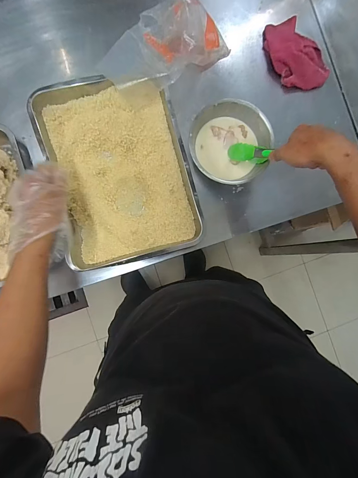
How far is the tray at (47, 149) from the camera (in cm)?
56.4
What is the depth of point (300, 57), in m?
0.596
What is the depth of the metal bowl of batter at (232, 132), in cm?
56.5
